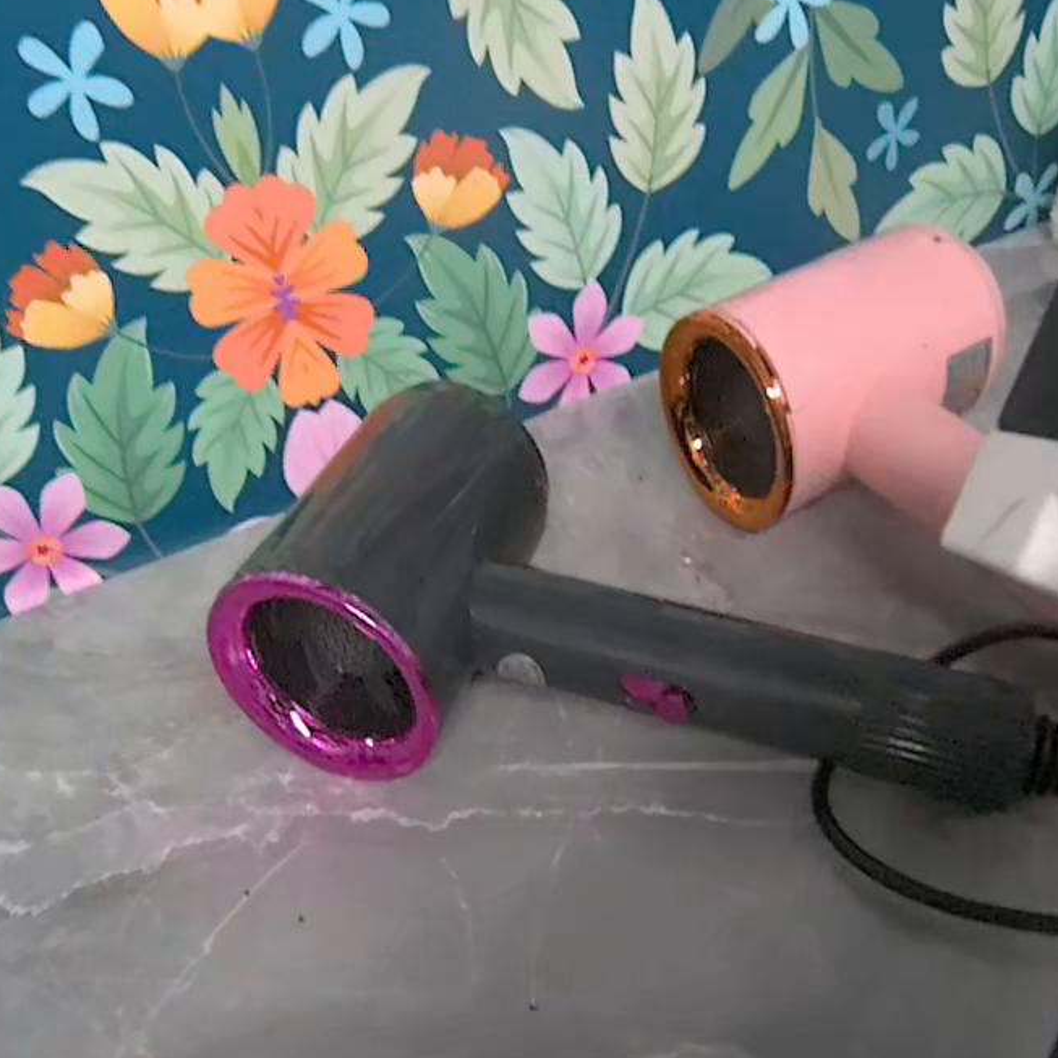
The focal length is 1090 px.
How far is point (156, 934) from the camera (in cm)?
31.5
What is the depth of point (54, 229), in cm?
38.0
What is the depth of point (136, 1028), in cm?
29.4
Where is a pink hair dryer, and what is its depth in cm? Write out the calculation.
Location: (815, 379)
Opposite edges: (660, 376), (985, 381)
Size in pixels = √((985 - 660)² + (381 - 376)²) = 325 px
True size ≈ 11.5 cm
Depth = focal length × true size / size in pixels = 1090 × 11.5 / 325 = 38.6 cm
